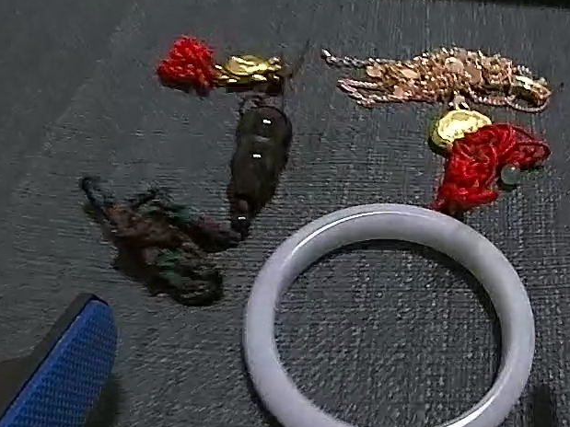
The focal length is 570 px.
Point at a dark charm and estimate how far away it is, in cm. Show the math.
Pixel: (261, 143)
Edge pixels: (243, 235), (270, 105)
Size in pixels = √((270 − 243)² + (235 − 105)²) = 133 px
True size ≈ 3.9 cm
Distance from the camera = focal length × true size / size in pixels = 570 × 3.9 / 133 = 16.7 cm
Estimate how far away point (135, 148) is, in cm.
17.0
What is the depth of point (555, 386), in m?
0.122
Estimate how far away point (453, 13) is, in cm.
22.7
